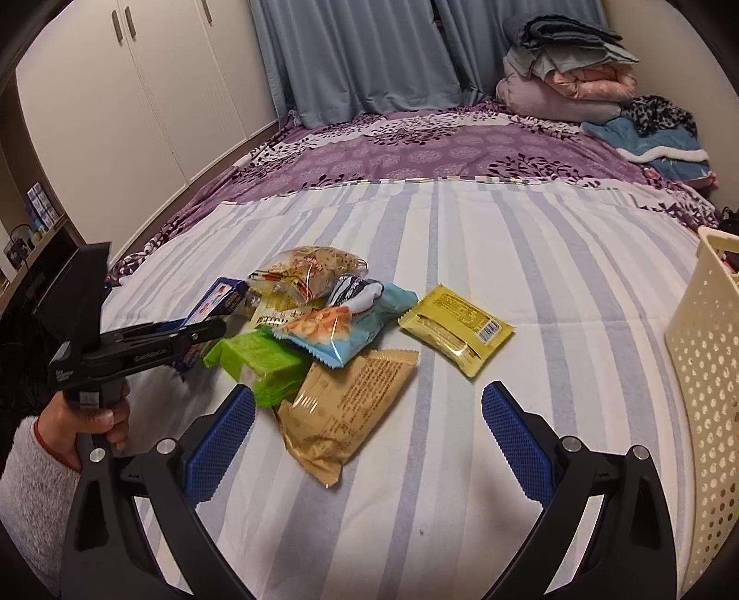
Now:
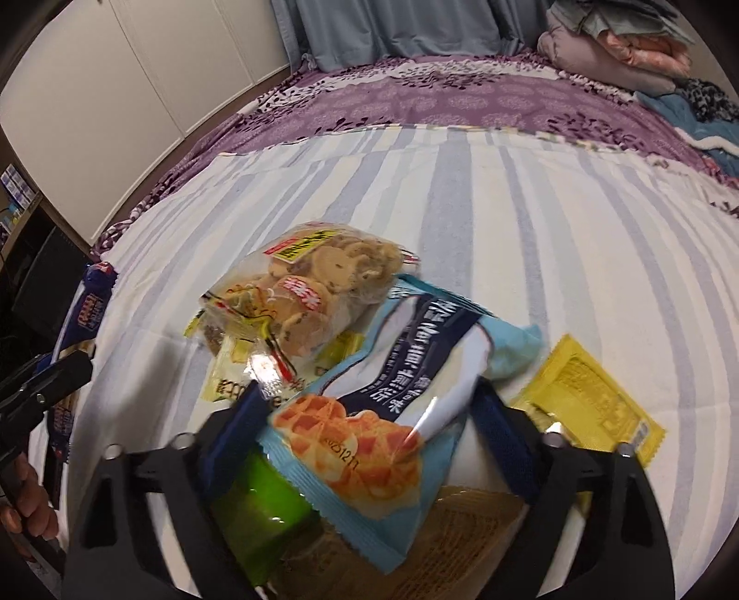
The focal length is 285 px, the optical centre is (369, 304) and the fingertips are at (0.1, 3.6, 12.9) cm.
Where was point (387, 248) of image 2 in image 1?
[350, 255]
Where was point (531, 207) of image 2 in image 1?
[440, 229]
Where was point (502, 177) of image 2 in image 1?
[427, 214]
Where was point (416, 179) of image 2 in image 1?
[371, 220]
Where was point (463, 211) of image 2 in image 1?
[395, 236]
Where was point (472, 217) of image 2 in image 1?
[401, 238]
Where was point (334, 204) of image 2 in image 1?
[319, 238]
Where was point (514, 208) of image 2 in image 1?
[429, 231]
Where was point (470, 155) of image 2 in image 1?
[409, 201]
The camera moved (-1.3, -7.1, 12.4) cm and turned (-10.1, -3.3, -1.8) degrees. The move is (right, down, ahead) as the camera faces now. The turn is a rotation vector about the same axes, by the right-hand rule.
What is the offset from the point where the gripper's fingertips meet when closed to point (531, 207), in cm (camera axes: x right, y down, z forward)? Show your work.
Match in image 1: (440, 229)
Lens distortion: too large to triangulate
Depth ≈ 17.7 cm
Right of the camera ≈ 12.1 cm
Down from the camera ≈ -7.1 cm
Offset = (right, down, depth) - fingertips = (12.1, -7.1, 17.7) - (0.1, 3.6, 12.9) = (12.0, -10.7, 4.8) cm
Between the fingers? no
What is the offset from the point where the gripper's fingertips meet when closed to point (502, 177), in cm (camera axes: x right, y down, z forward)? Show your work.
Match in image 1: (427, 214)
Lens distortion: too large to triangulate
Depth ≈ 20.8 cm
Right of the camera ≈ 11.5 cm
Down from the camera ≈ -10.9 cm
Offset = (right, down, depth) - fingertips = (11.5, -10.9, 20.8) - (0.1, 3.6, 12.9) = (11.4, -14.5, 7.9) cm
Between the fingers? no
